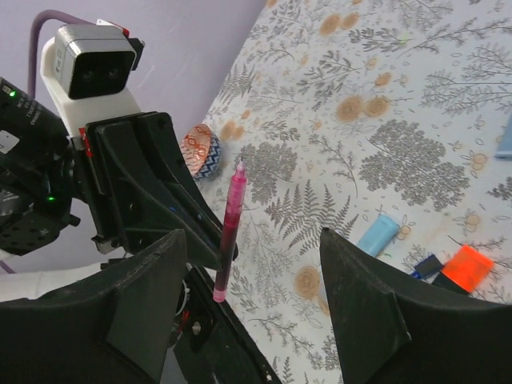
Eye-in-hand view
To hold on to the bright orange cap near (466, 270) for as long as possible while panning, which way should the camera go, left or right?

Right

If the gripper visits the bright orange cap near (466, 270) and then comes home, is the outward part of the trip rightward as seen from the wrist camera?

Yes

